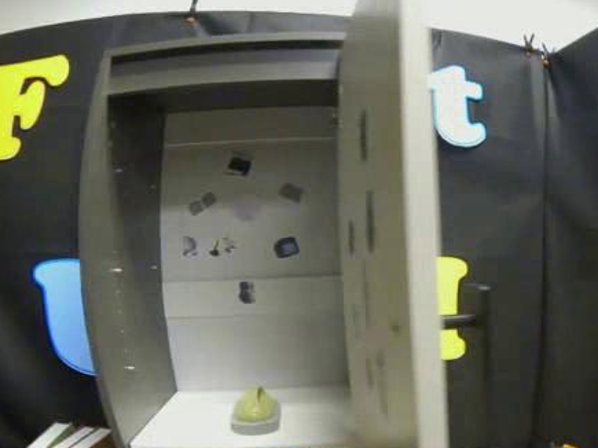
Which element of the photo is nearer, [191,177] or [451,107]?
[191,177]

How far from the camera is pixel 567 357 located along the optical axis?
3.356ft

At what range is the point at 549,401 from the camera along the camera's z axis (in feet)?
3.42

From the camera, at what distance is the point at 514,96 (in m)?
1.15

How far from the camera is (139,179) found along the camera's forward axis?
0.74m

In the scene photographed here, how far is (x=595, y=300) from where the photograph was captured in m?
0.96

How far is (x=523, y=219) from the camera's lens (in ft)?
3.65

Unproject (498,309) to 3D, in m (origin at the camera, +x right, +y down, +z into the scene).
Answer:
(0.516, 0.258, 1.076)

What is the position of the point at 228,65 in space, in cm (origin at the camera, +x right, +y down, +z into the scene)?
(-11.1, -25.0, 59.5)

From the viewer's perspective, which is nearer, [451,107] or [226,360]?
[226,360]

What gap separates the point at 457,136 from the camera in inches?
43.41

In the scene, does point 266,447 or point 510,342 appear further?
point 510,342

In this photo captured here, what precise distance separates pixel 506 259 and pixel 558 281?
0.578ft

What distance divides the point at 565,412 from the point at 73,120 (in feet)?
5.04

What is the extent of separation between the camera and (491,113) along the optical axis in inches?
44.51

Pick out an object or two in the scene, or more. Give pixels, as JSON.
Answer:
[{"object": "open cabinet door", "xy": [396, 304]}]

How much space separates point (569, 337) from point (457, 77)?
889 millimetres

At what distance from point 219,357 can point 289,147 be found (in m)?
0.46
